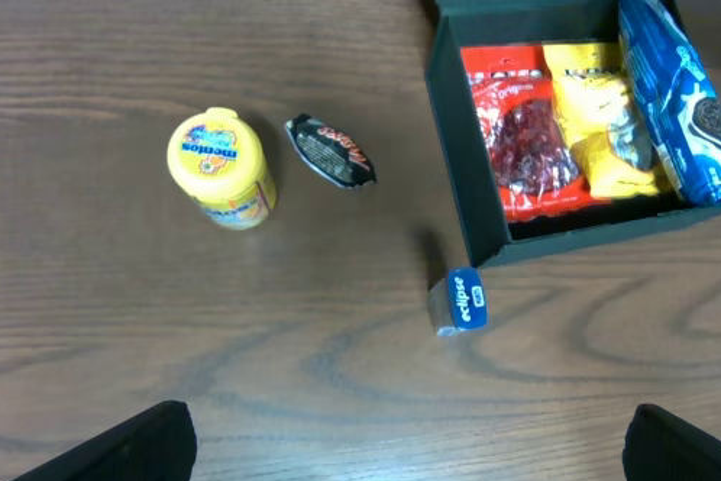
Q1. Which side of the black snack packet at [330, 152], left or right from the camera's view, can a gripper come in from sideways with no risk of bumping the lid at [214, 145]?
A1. Right

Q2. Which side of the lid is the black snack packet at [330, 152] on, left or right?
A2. Right

